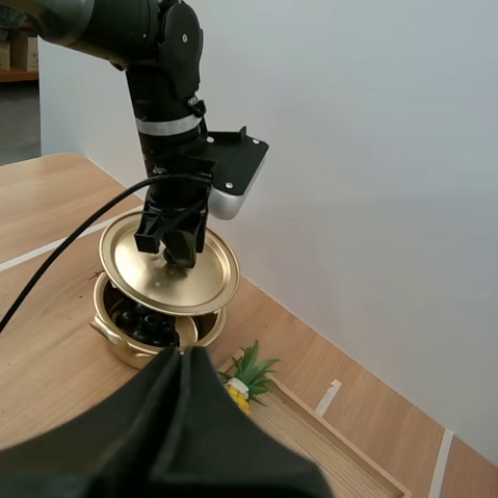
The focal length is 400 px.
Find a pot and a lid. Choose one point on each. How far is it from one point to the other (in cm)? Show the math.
Pot: at (130, 348), depth ≈ 44.4 cm
Lid: at (167, 272), depth ≈ 47.3 cm
Offset across the image ≈ 9.0 cm
Depth offset = 47.3 - 44.4 = 2.9 cm
Distance = √(offset across the image² + depth offset²) = √(9.0² + 2.9²) = 9.5 cm
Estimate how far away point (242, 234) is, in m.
0.657
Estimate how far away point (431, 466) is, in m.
0.520
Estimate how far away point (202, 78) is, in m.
0.587
